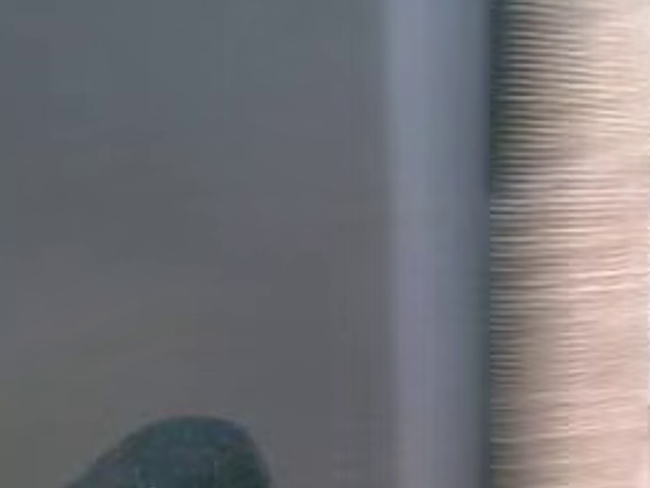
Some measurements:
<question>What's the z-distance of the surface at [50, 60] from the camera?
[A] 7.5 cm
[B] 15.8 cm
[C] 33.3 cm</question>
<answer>B</answer>
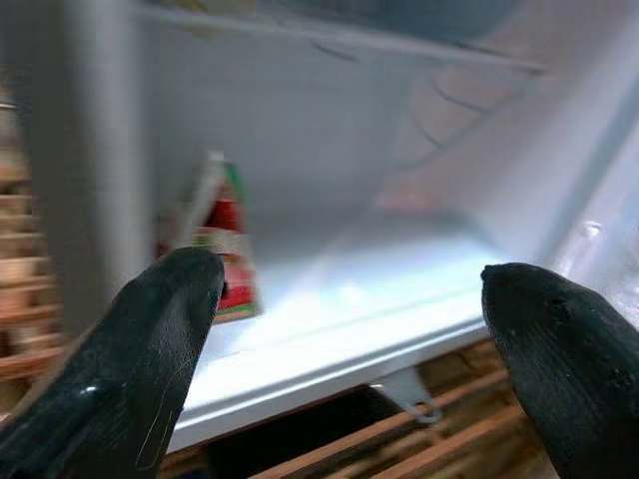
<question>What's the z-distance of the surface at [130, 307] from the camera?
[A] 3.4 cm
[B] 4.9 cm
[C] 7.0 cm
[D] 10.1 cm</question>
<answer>C</answer>
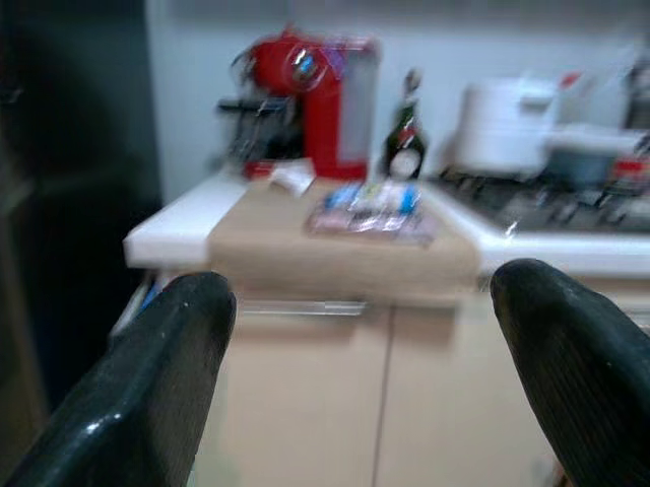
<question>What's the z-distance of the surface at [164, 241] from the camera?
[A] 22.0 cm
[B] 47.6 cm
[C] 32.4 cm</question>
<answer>B</answer>
